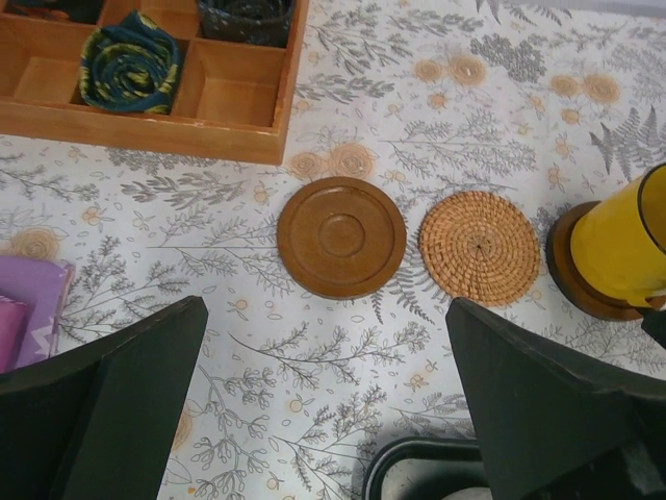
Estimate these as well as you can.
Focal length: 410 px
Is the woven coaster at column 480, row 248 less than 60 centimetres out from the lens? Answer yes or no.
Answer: yes
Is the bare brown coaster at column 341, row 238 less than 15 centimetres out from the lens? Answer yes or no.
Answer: no
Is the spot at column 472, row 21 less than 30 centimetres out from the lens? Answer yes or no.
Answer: no
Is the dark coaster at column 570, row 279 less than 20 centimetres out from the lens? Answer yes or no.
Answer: no
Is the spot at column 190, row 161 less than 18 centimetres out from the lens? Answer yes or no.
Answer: no
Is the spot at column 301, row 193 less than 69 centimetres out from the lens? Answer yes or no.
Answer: yes
